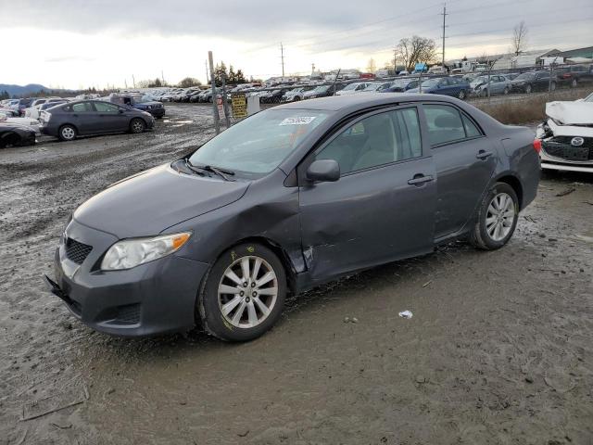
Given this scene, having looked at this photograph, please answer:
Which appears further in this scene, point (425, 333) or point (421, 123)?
point (421, 123)

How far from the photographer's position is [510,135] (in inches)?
204

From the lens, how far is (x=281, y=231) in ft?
11.9

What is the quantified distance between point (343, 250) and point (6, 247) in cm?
454

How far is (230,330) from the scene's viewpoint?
3.45m

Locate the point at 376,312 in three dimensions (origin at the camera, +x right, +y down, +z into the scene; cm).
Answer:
(63, 71, 397)

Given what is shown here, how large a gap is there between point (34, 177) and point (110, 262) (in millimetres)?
9863

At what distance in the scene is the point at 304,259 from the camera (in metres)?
3.78

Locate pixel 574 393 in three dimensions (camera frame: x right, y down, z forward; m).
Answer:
(1.59, 0.98, 2.88)

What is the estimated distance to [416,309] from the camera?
13.1 feet

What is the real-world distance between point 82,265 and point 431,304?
2.65m

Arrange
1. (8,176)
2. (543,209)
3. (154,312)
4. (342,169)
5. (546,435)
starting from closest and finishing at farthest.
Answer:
(546,435) → (154,312) → (342,169) → (543,209) → (8,176)

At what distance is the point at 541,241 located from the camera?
552 cm

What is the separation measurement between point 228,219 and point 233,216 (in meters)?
0.04

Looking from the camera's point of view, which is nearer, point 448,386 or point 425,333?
point 448,386

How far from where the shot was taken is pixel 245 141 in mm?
4527

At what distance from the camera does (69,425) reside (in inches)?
110

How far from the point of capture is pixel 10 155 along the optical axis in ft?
53.6

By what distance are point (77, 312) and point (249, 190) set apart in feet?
4.68

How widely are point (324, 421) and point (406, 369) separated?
0.72m

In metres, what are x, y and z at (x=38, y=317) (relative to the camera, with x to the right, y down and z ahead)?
(-2.13, 0.79, 4.15)

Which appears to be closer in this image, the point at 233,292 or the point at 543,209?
the point at 233,292

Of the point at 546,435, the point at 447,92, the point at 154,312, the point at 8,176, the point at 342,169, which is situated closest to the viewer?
the point at 546,435
